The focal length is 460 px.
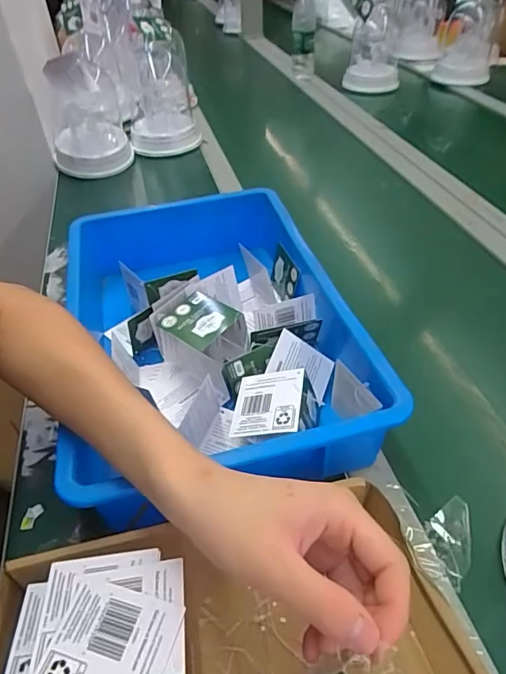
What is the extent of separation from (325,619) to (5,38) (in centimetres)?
98.1

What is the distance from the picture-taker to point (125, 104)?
3.592 feet

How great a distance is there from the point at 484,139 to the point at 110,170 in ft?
3.026

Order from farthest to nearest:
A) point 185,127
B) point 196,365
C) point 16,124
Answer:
point 185,127 > point 16,124 > point 196,365

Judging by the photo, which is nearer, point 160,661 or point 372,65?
point 160,661

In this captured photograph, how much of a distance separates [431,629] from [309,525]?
0.154 meters

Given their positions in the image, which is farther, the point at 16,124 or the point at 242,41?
the point at 242,41

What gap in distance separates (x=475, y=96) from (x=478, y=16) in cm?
27.0

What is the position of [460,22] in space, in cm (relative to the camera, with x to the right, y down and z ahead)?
(58.2, -88.3, 129.9)

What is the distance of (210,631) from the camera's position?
12.96 inches

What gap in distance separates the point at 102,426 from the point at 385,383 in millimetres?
226

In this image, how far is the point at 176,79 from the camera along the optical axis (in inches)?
42.58

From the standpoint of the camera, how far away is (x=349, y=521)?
240 mm

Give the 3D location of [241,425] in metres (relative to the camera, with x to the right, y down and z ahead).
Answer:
(-0.010, 0.077, 0.404)

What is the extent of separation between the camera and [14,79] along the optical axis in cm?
83.9

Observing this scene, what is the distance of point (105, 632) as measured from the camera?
10.55 inches

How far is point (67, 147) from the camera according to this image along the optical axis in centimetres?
89.5

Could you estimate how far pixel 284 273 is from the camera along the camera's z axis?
1.893 feet

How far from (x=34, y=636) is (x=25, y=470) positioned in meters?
0.187

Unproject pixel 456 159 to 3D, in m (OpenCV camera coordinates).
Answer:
(0.603, -0.526, 1.373)

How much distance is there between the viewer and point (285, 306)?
49.4cm

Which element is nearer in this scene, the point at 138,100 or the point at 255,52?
the point at 138,100

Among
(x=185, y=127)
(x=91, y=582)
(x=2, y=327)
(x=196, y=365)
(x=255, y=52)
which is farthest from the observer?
(x=255, y=52)
